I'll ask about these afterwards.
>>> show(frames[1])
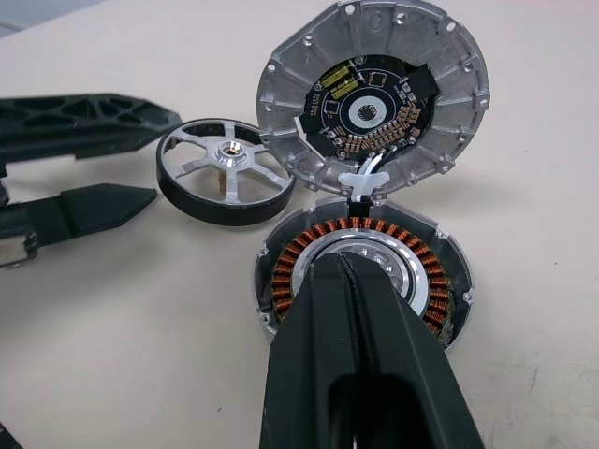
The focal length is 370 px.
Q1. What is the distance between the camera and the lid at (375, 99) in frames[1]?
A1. 0.15m

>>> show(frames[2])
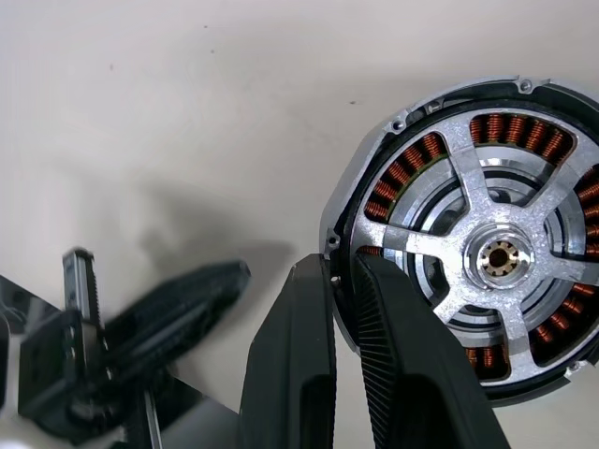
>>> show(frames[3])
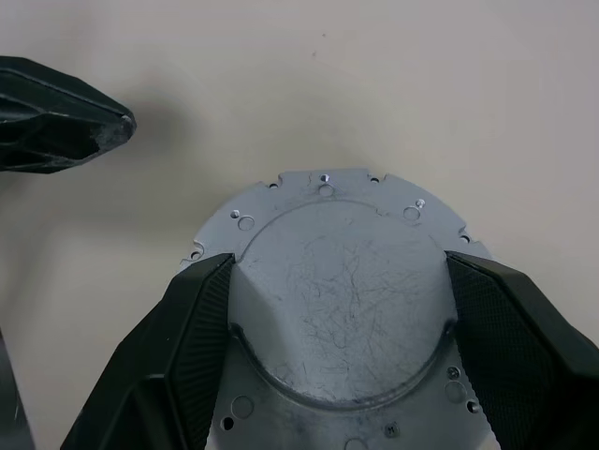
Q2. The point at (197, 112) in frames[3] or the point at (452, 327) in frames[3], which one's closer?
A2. the point at (452, 327) in frames[3]

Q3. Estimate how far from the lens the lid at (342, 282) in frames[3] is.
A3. 0.09m

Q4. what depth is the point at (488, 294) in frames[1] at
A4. 0.18m

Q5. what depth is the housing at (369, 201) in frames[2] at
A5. 0.10m

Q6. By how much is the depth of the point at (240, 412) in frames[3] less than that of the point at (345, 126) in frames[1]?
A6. 0.08m

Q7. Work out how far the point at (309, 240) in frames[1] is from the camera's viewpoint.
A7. 0.18m

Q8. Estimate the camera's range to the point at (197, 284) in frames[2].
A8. 0.17m

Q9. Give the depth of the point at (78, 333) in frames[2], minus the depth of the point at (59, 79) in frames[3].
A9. 0.04m

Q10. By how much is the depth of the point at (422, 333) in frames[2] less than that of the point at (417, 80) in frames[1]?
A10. 0.08m

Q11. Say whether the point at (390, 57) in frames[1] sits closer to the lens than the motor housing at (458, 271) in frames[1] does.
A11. yes

